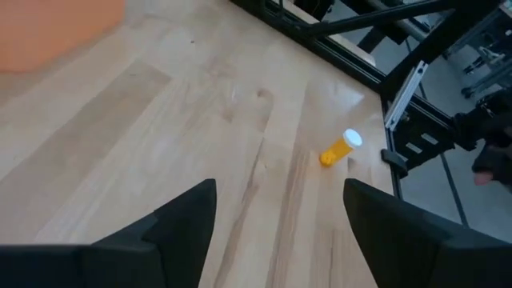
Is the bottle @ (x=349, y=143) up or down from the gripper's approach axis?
Shift down.
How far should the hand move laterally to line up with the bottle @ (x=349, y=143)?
Approximately 10.5 cm right.
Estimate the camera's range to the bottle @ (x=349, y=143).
Looks like 32.9 cm.
